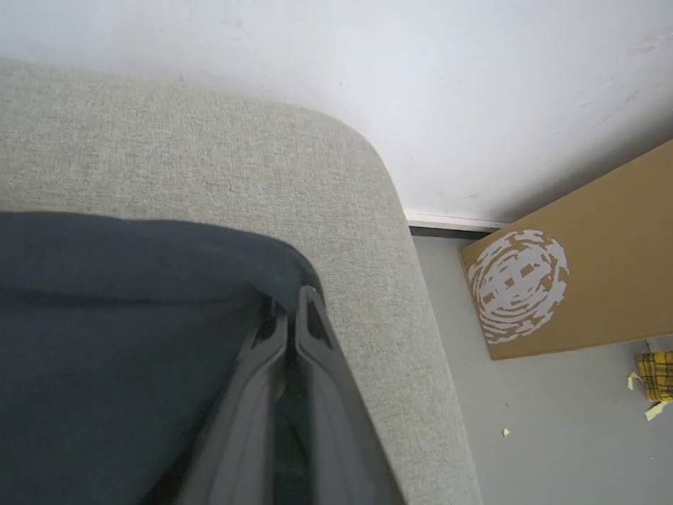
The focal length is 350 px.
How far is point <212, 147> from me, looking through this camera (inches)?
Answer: About 9.3 inches.
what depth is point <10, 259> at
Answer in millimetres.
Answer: About 131 millimetres.
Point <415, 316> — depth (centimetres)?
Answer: About 26.6 centimetres.
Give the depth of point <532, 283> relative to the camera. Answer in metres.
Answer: About 0.664 metres.
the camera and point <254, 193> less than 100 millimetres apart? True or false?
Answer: False.
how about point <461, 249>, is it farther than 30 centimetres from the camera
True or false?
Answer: True.
